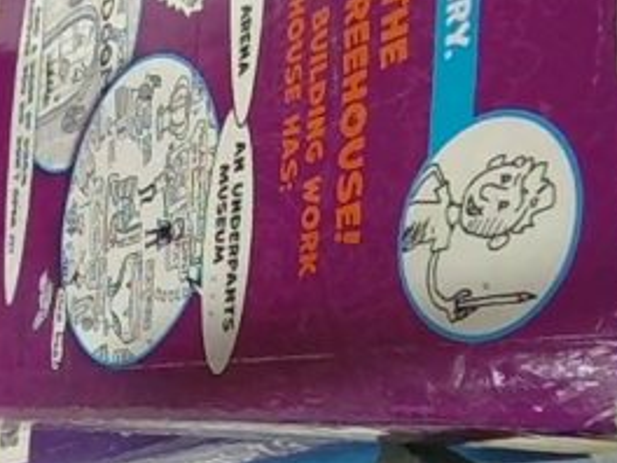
the spot at column 155, row 251 to the spot at column 498, row 258 depth separation	0.051 meters
the spot at column 342, row 15 to the spot at column 491, row 136 depth separation	0.023 meters
point-to-point distance the spot at column 342, row 15–the spot at column 515, row 8	0.027 meters
